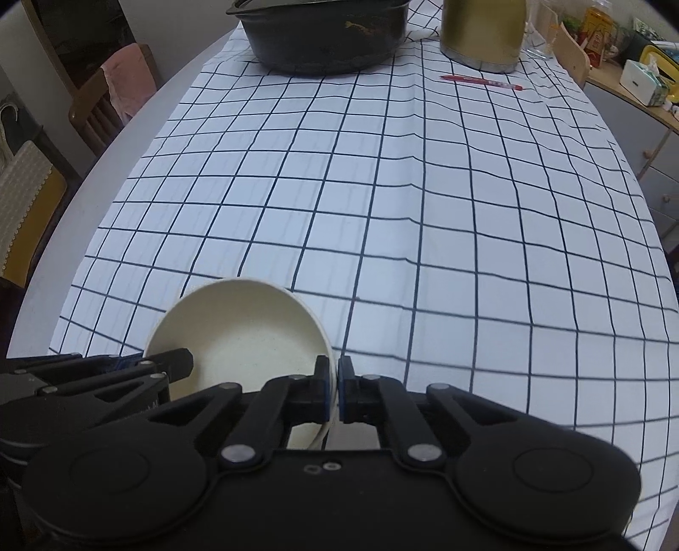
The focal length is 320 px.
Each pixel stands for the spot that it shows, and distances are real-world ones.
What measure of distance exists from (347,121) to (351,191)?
0.368 feet

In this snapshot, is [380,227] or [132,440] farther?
[380,227]

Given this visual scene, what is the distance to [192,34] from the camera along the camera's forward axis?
679mm

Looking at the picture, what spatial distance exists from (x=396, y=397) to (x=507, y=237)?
0.215m

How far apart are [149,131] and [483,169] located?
0.447 metres

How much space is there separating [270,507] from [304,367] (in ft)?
0.402

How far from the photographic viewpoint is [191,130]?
34.7 centimetres

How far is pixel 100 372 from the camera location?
12.6 centimetres

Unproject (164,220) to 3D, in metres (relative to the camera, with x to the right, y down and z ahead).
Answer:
(-0.172, -0.068, 0.282)

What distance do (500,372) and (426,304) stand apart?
2.92 inches

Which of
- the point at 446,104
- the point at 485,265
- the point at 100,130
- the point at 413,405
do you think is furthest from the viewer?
the point at 100,130

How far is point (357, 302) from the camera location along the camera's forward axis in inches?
8.93

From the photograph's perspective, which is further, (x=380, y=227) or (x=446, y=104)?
(x=446, y=104)

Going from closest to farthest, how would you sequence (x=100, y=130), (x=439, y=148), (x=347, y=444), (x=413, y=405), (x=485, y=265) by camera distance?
(x=413, y=405) < (x=347, y=444) < (x=485, y=265) < (x=439, y=148) < (x=100, y=130)

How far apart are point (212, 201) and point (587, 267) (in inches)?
14.23

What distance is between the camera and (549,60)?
39.2cm

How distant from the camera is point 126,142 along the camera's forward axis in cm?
36.8

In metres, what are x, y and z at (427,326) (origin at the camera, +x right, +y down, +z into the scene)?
(0.066, 0.027, 0.215)

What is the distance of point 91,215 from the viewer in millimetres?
306

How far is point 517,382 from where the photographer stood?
0.189 m

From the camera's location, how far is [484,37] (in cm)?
32.1

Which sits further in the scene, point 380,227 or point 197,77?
point 197,77

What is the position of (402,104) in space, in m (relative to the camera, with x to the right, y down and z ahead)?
(0.082, -0.219, 0.327)
